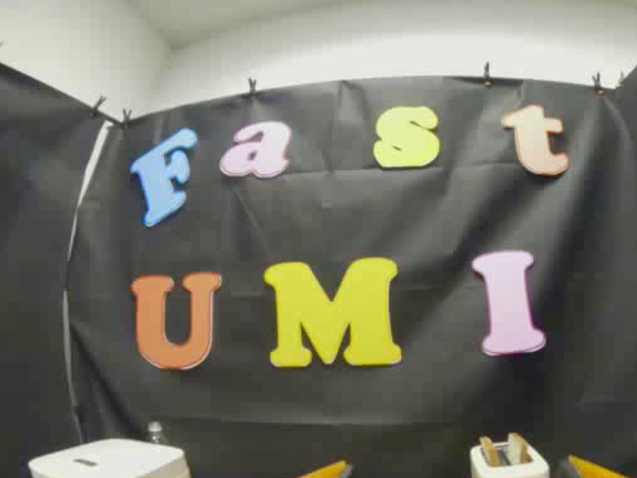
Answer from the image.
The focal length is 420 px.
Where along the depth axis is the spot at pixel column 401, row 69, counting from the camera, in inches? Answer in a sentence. The distance from the camera to the spot at pixel column 401, row 69 is 56.9 inches.
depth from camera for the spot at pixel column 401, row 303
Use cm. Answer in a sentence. From where the picture was taken, the spot at pixel column 401, row 303 is about 103.7 centimeters away.
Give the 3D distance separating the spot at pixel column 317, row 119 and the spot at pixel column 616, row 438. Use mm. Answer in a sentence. The distance separating the spot at pixel column 317, row 119 and the spot at pixel column 616, row 438 is roughly 1444 millimeters.
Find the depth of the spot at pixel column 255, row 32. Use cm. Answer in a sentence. The spot at pixel column 255, row 32 is at a depth of 189.0 centimeters.
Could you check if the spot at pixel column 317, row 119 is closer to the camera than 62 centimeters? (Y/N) N
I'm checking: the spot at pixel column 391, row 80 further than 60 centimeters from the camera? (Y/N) Y
